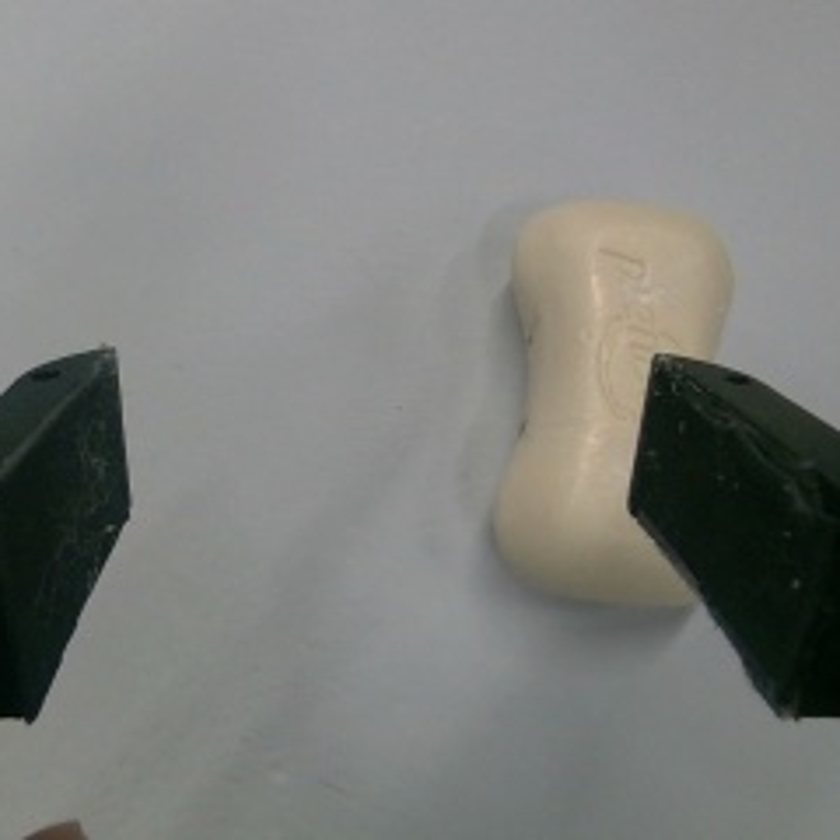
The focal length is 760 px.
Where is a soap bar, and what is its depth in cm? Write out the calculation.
Location: (624, 274)
Edge pixels: (590, 596), (629, 206)
Size in the image = sqrt((629 - 590)^2 + (596 - 206)^2) = 392 px
Physical size ≈ 8.8 cm
Distance = focal length * physical size / size in the image = 760 * 8.8 / 392 = 17.1 cm
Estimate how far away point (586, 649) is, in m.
0.177
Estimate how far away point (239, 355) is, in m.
0.195
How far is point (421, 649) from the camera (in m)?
0.176
